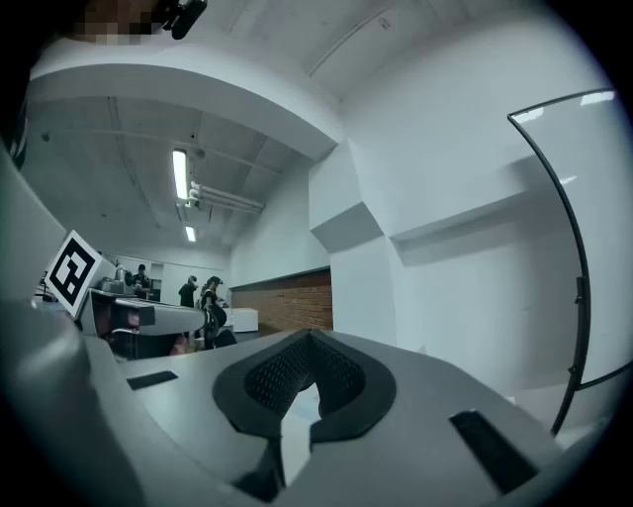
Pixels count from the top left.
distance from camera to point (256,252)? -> 2.45 m
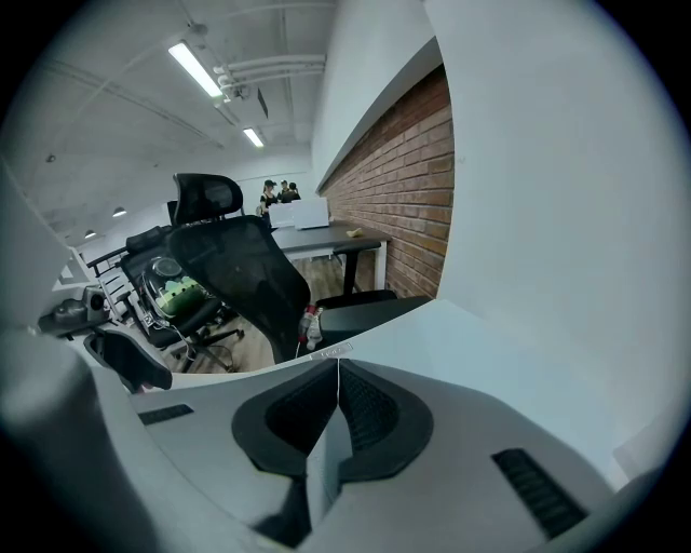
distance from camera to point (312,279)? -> 2.21 m
